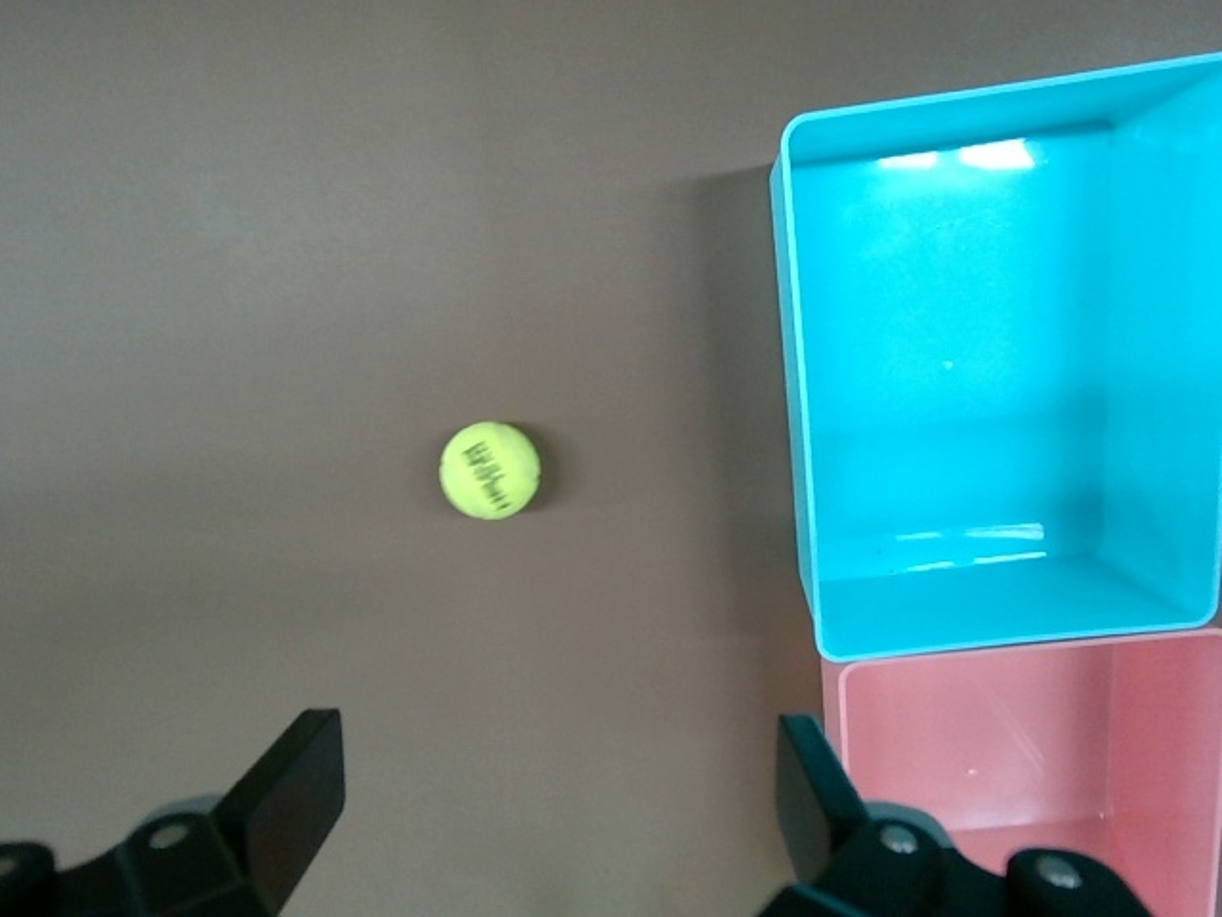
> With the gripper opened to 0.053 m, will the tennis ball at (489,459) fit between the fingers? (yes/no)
no
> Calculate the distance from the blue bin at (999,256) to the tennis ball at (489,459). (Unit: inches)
14.5 in
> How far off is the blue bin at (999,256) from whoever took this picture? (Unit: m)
0.495 m
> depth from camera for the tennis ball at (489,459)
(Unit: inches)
19.2 in
